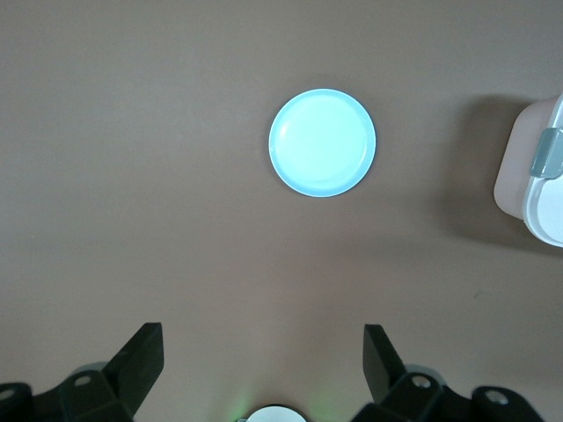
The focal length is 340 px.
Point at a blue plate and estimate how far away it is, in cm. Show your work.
Location: (323, 131)
Edge pixels: (322, 89), (322, 196)
Apparent size = 196 − 89 = 107 px
Real size ≈ 18.5 cm
Distance from the camera = focal length × real size / apparent size = 340 × 18.5 / 107 = 58.8 cm
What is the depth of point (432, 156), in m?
0.605
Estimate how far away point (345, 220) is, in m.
0.637
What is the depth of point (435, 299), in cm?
65.6
